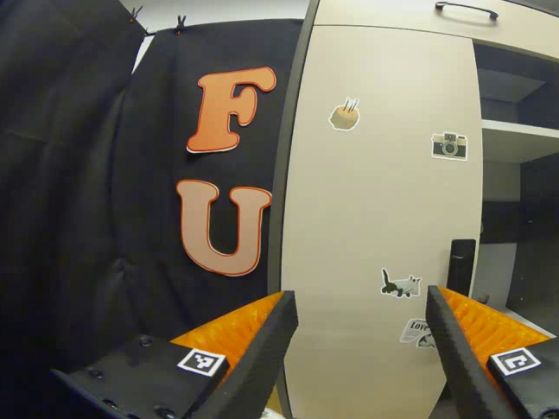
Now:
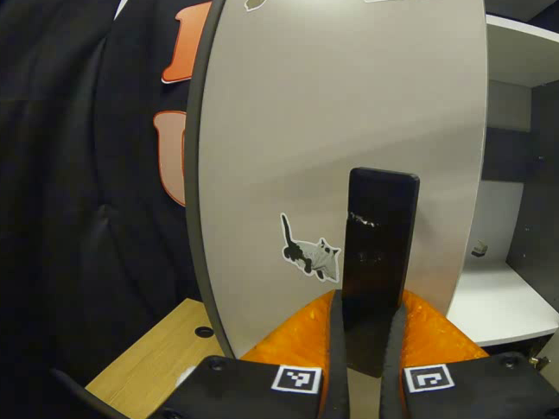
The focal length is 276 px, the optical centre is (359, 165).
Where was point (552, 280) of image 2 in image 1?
[547, 313]
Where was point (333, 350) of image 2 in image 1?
on the gripper
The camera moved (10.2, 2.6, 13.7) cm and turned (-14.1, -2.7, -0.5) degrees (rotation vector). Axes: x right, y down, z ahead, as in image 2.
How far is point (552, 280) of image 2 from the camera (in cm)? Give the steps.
Same point in image 1: (547, 313)
Lens distortion: too large to triangulate
Depth by eye ≈ 34.1 cm
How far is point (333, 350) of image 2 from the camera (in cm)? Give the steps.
Same point in image 1: it moves with the camera, so can't triangulate
Depth by eye ≈ 7.7 cm
